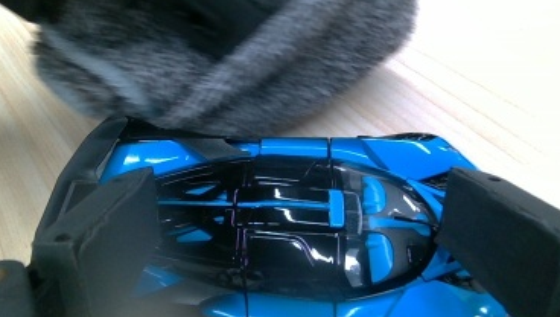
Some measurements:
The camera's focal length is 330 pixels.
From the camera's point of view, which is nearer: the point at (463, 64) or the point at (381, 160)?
the point at (381, 160)
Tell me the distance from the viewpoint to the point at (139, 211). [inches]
~2.8 inches
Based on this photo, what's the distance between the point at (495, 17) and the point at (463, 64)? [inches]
~1.7 inches
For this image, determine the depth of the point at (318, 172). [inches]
~3.9 inches
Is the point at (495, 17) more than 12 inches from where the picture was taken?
no
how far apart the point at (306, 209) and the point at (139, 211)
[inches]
~1.7 inches
